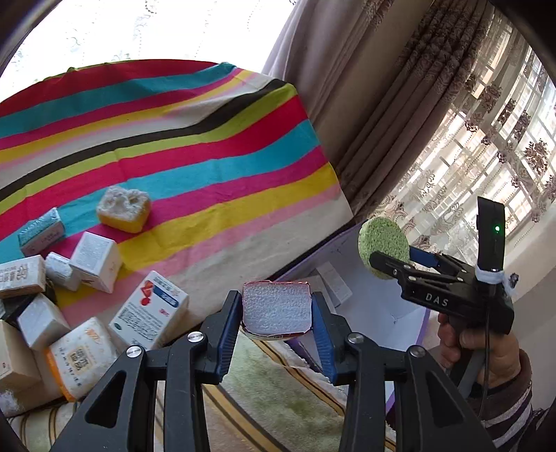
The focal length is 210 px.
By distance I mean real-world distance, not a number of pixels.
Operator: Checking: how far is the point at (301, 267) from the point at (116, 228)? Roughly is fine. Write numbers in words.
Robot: ten inches
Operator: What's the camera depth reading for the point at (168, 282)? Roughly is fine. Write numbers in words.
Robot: six inches
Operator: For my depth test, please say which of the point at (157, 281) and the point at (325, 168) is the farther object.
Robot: the point at (325, 168)
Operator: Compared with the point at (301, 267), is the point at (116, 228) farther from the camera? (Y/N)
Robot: N
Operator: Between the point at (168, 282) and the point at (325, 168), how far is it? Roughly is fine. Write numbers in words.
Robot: fifteen inches
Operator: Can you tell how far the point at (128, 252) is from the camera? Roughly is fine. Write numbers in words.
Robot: eight inches
